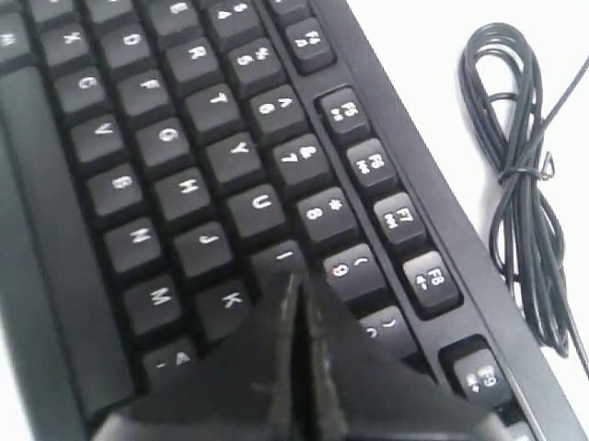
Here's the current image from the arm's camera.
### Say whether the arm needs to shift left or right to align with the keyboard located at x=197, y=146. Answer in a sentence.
To bring the tool in line with the keyboard, nudge it left.

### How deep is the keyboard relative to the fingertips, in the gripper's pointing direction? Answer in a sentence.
The axial distance from the jaws to the keyboard is 4.0 centimeters.

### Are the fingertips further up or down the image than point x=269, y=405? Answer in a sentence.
In the image, the fingertips appear further up.

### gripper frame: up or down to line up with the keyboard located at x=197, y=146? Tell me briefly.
Move up.

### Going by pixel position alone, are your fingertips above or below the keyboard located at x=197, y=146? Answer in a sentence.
In the photo, the fingertips are below the keyboard located at x=197, y=146.

